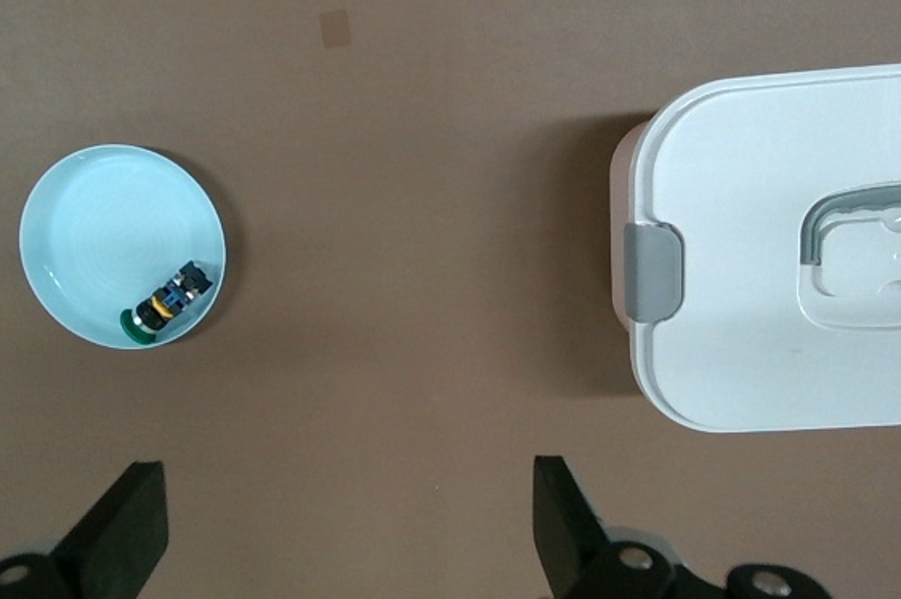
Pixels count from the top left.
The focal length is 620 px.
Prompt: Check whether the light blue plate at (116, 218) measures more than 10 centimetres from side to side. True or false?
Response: true

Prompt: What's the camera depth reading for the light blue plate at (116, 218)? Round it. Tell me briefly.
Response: Estimated at 56 centimetres.

